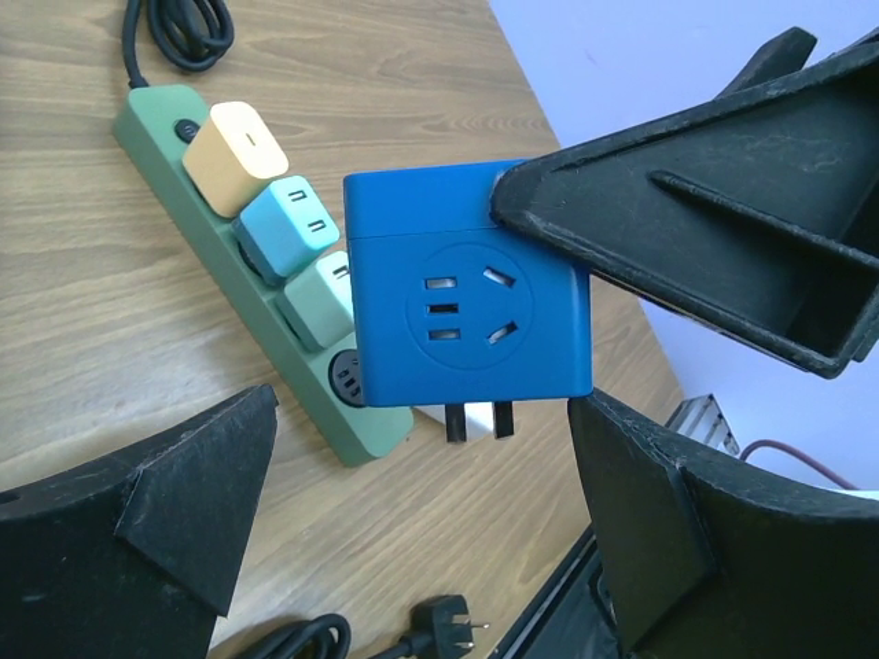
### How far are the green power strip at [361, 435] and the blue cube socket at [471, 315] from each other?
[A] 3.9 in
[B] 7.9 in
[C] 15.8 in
[B] 7.9 in

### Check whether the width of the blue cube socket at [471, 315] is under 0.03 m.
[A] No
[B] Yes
[A] No

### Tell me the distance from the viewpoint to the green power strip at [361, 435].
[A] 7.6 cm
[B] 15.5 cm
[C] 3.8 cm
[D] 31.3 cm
[D] 31.3 cm

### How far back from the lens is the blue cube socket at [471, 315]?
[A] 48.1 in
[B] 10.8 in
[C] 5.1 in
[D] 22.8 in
[C] 5.1 in

